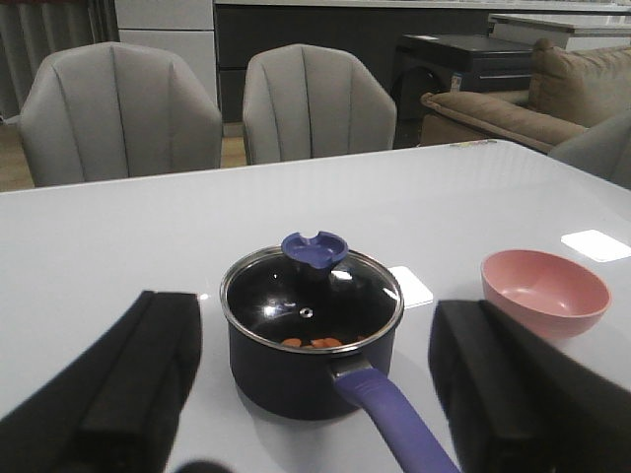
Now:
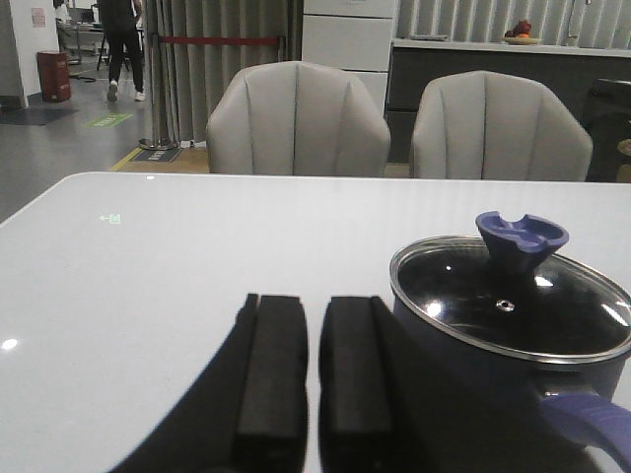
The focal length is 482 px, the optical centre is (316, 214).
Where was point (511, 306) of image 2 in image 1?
[311, 312]
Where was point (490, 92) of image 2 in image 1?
[308, 64]
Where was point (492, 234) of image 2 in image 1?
[293, 257]
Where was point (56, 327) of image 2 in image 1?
out of view
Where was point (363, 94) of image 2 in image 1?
[188, 75]
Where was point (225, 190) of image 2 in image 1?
[52, 206]
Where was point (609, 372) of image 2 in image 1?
[385, 343]
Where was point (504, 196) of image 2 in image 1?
[325, 172]
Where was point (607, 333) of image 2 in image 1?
[379, 317]
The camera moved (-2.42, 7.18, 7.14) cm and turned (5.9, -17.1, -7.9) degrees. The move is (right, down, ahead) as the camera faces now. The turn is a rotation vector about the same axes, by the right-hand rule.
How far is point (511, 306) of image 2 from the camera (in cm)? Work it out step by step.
Same point in image 1: (311, 312)
Lens distortion: small
Corrected for the turn = (311, 312) rotated by (-5.9, 17.1, 7.9) degrees = (442, 379)
Disparity in y = 379 − 306 = 73 px
Pixels from centre = 379 − 214 = 165 px
Depth = (focal length × move down − pixels from centre × move ahead) / disparity = (482 × 7.18 − 165 × 7.14) / 73 = (3460.76 − 1178.1) / 73 = 2282.66 / 73 = 31.3 cm
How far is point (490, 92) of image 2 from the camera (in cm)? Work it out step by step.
Same point in image 1: (308, 64)
Lens distortion: small
Corrected for the turn = (308, 64) rotated by (-5.9, 17.1, 7.9) degrees = (472, 122)
Disparity in y = 122 − 92 = 30 px
Pixels from centre = 122 − 214 = -92 px
Depth = (focal length × move down − pixels from centre × move ahead) / disparity = (482 × 7.18 − (-92) × 7.14) / 30 = (3460.76 − (-656.88)) / 30 = 4117.64 / 30 = 137.3 cm
